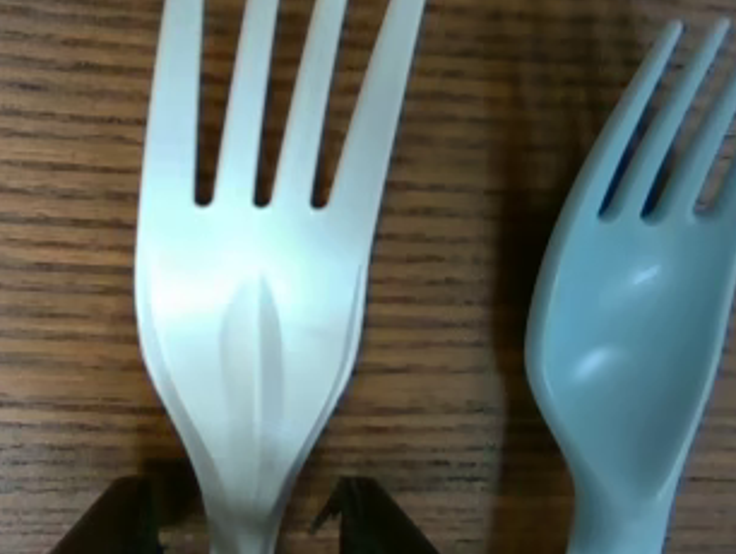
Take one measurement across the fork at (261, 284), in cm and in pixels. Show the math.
True size ~ 2.6 cm
Edges: (137, 260), (361, 304)
Apparent size = sqrt((361 - 137)**2 + (304 - 260)**2) = 228 px
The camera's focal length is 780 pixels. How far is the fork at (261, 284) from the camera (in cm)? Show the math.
Distance from the camera = focal length * true size / apparent size = 780 * 2.6 / 228 = 8.9 cm
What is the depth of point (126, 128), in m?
0.085
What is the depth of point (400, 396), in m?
0.100
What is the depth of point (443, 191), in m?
0.091
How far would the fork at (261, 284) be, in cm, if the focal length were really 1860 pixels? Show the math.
Distance from the camera = focal length * true size / apparent size = 1860 * 2.6 / 228 = 21.2 cm
